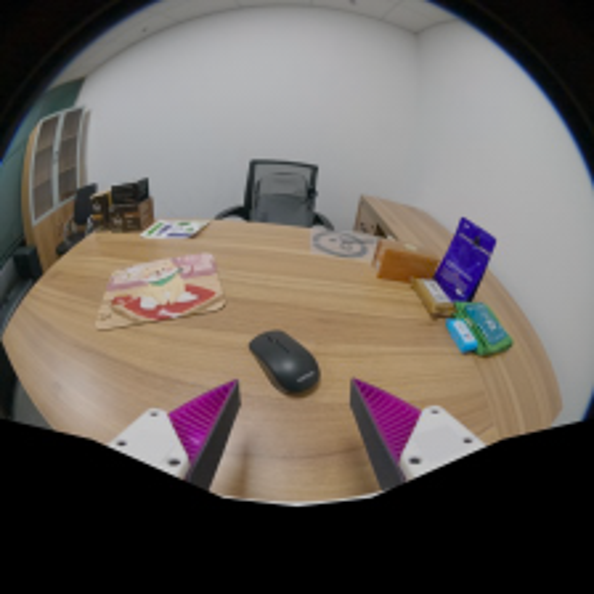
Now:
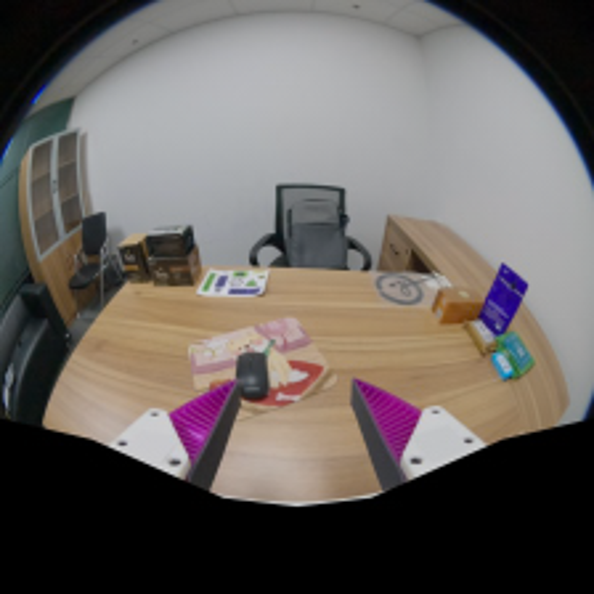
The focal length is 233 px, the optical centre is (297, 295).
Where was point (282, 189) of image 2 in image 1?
[255, 165]
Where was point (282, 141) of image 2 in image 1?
[265, 122]
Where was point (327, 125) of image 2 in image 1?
[310, 109]
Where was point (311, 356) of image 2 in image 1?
[209, 283]
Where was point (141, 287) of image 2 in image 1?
[102, 234]
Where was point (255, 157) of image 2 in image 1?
[238, 136]
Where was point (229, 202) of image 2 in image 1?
[210, 178]
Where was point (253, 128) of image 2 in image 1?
[239, 109]
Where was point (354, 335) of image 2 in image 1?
[264, 272]
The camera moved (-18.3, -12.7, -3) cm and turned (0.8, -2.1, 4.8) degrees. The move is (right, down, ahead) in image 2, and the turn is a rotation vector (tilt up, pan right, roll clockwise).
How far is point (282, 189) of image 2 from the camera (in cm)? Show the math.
In image 1: (255, 165)
Lens distortion: too large to triangulate
Estimated depth ≈ 129.3 cm
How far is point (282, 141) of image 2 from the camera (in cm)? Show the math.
In image 1: (265, 122)
Lens distortion: too large to triangulate
Estimated depth ≈ 141.2 cm
